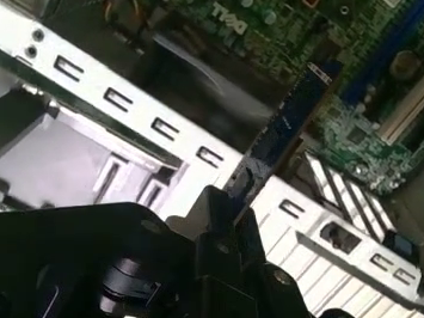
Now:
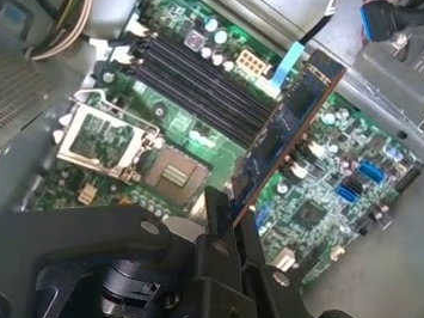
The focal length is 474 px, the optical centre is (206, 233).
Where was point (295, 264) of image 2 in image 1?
out of view
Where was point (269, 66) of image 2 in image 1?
out of view
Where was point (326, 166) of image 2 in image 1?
out of view
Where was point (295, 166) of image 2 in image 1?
out of view
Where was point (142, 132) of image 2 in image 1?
out of view
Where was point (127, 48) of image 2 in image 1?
out of view
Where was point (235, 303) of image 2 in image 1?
on the gripper
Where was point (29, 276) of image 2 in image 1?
on the gripper
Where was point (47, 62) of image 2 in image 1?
out of view
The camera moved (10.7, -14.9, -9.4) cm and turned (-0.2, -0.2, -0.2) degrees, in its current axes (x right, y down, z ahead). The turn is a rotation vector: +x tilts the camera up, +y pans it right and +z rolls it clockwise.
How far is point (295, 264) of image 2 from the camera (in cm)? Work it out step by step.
In image 1: out of view, so can't triangulate
Depth ≈ 40.7 cm
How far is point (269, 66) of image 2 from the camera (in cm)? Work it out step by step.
In image 1: out of view, so can't triangulate
Depth ≈ 32.5 cm
